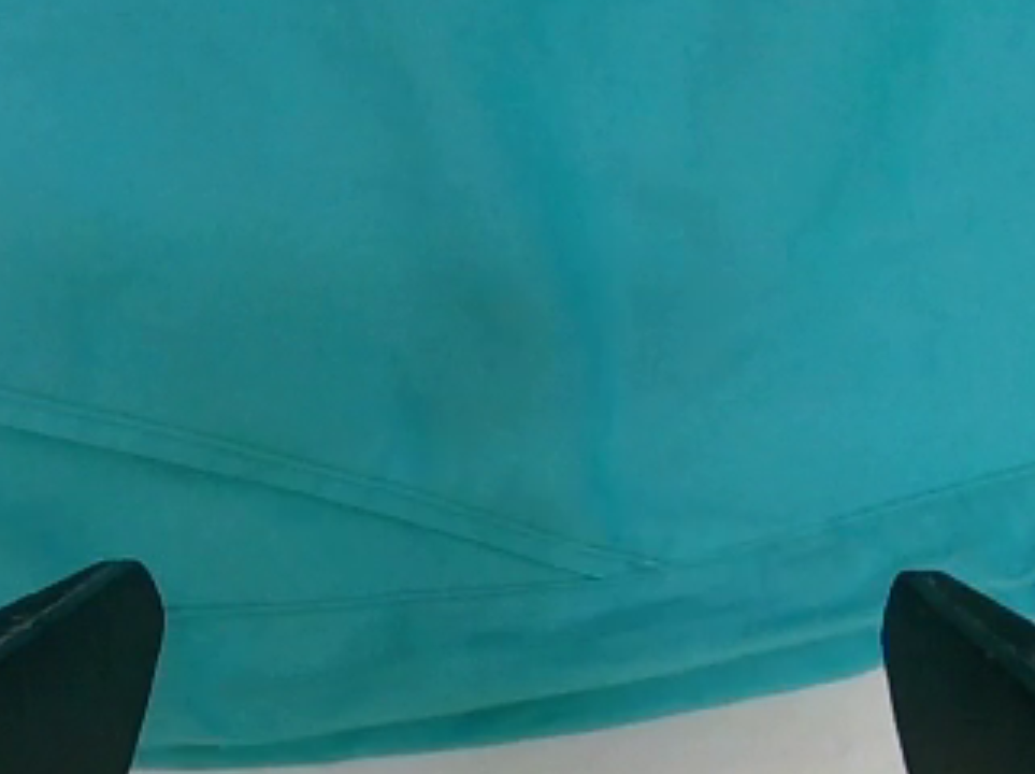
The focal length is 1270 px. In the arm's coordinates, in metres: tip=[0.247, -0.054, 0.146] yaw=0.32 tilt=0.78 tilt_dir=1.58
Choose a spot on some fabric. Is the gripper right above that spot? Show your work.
Fabric: at (540, 169)
Where the gripper would land: (372, 441)
Offset right in the picture ≈ 0.035 m
Offset up in the picture ≈ 0.057 m
Picture right, in the arm's axes = (cos(yaw), sin(yaw)) = (cos(0.32), sin(0.32)) = (0.949, 0.315)
Picture up, in the arm's axes = (-sin(yaw), cos(yaw)) = (-0.315, 0.949)
Move = offset right × picture right + offset up × picture up = 0.035 × (0.949, 0.315) + 0.057 × (-0.315, 0.949) = (0.015, 0.065) m
Target = tip + move = (0.247, -0.054) + (0.015, 0.065) = (0.262, 0.011) m
Distance to move = √(0.015² + 0.065²) = 0.067 m
Lined up (within 0.02 m)? 0.067 ≥ 0.02, so no
